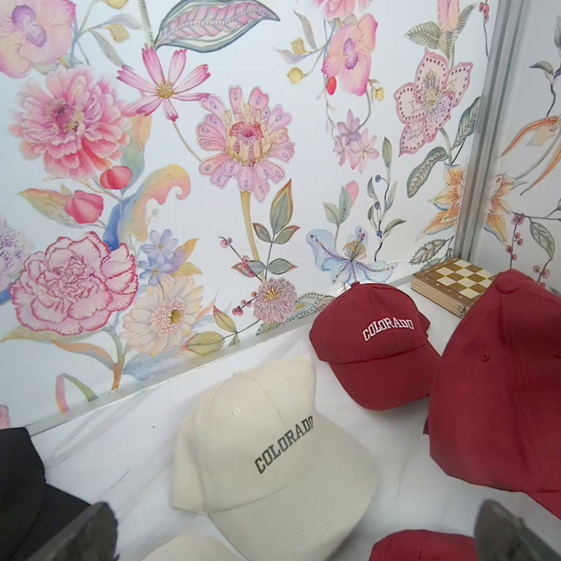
<question>Would a 380mm advance of the TCP along its approach vector fall short of the cream fabric cap at pixel (x=278, y=475)?
A) No
B) Yes</question>
<answer>A</answer>
<question>Ignoring left-right and up-down, how far ahead of the fingers along the tool axis is the maroon cap at pixel (x=369, y=337)?
A) 560mm
B) 394mm</question>
<answer>B</answer>
<question>The maroon cap at pixel (x=369, y=337) - right of the hand or not?
A) No
B) Yes</question>
<answer>B</answer>
